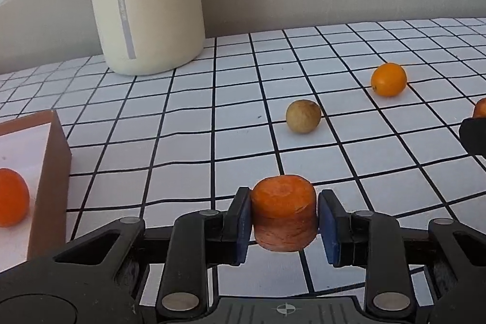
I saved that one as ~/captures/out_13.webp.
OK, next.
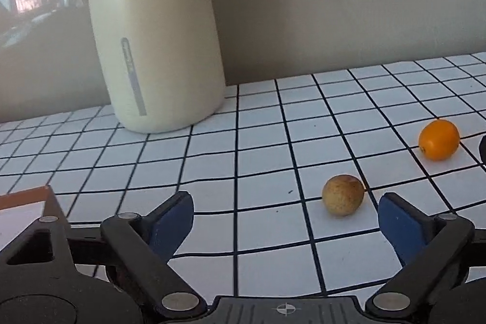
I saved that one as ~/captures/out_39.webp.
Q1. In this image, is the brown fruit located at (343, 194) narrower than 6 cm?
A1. Yes.

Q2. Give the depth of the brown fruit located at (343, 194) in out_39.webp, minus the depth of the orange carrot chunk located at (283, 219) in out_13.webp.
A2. 8.0 cm.

